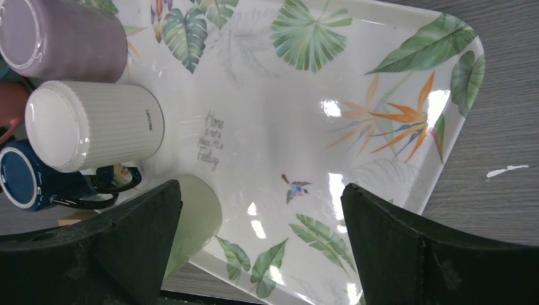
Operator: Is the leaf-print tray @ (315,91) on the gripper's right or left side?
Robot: Right
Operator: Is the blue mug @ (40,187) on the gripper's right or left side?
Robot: Left
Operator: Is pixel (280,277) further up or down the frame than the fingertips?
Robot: Down
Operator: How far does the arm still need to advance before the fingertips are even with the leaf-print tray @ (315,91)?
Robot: About 12.6 centimetres
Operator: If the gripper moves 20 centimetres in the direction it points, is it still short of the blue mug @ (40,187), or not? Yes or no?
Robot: No
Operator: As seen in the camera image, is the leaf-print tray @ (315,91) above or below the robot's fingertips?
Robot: Above
